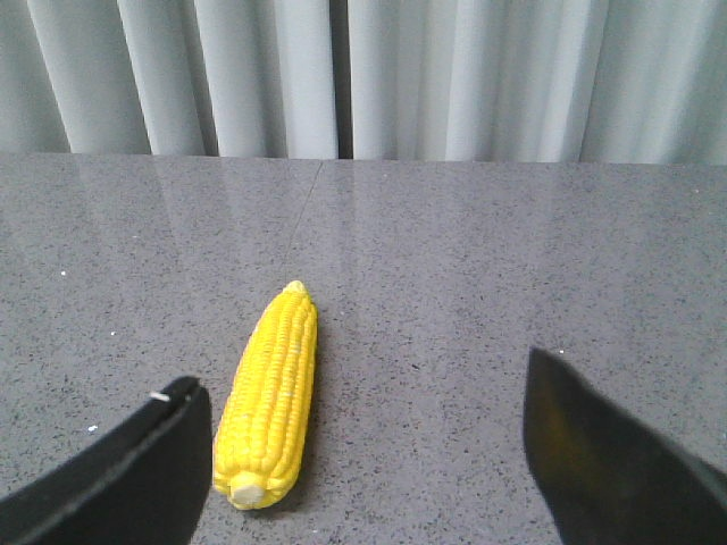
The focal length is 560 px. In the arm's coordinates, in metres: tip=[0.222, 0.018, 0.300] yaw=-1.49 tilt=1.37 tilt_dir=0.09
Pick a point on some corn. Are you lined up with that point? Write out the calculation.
Corn: at (261, 434)
Spot straight below the gripper: below the image
Error right in the image ≈ -0.064 m
Error up in the image ≈ 0.117 m
Image right, in the arm's axes = (cos(yaw), sin(yaw)) = (cos(-1.49), sin(-1.49)) = (0.081, -0.997)
Image up, in the arm's axes = (-sin(yaw), cos(yaw)) = (0.997, 0.081)
Move = error right × image right + error up × image up = -0.064 × (0.081, -0.997) + 0.117 × (0.997, 0.081) = (0.111, 0.073) m
New position = tip + move = (0.222, 0.018) + (0.111, 0.073) = (0.333, 0.091) m
Length of the move = √(0.111² + 0.073²) = 0.133 m
Lined up (within 0.02 m)? 0.133 ≥ 0.02, so no
